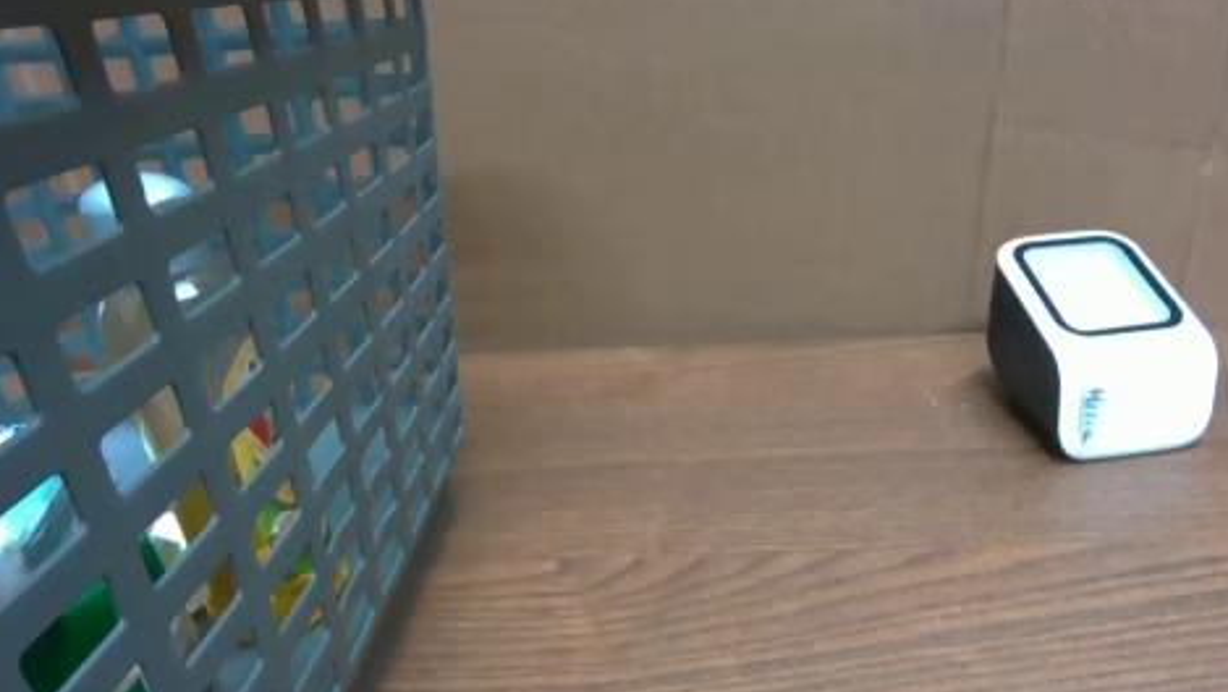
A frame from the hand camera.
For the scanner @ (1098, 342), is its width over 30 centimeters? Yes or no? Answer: no
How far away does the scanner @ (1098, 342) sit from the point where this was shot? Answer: 17.4 inches
